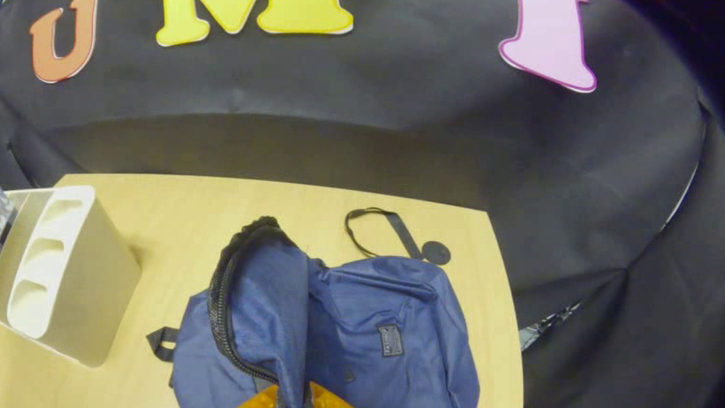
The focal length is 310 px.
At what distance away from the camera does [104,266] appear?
292 millimetres

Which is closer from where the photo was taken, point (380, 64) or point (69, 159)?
point (380, 64)

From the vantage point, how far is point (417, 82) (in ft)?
1.37

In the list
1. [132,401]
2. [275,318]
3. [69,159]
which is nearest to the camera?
[275,318]

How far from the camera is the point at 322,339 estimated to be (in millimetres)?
326

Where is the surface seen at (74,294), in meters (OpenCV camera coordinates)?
(-0.337, 0.104, 0.221)

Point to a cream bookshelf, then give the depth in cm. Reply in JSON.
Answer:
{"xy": [69, 275], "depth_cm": 21.5}

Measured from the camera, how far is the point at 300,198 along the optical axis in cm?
57.3

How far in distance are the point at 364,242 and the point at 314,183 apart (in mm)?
181

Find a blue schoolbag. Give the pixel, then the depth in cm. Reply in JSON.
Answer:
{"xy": [373, 355], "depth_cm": 32.4}

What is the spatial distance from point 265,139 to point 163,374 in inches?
18.31

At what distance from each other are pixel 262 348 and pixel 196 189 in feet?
1.78

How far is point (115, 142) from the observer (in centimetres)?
51.4

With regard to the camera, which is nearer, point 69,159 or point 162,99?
point 162,99

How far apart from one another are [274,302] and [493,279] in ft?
1.48

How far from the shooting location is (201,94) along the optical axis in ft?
1.51

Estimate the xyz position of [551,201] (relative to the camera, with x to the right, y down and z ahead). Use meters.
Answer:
(0.376, -0.027, 0.515)

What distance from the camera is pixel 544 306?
0.72 m

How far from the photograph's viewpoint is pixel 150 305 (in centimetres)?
34.9
